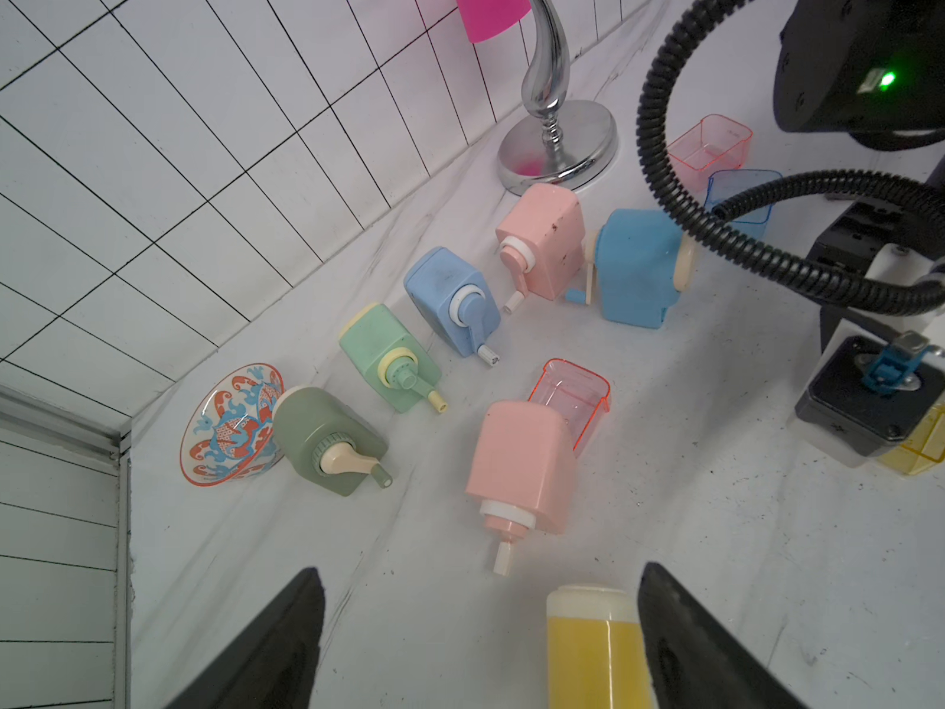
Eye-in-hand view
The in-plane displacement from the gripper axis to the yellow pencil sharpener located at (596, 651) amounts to 2 inches to the right and 4 inches down.
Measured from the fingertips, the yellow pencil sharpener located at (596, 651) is 5 inches away.
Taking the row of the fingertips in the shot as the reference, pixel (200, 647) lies below it.
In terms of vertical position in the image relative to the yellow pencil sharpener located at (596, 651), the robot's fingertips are further up.
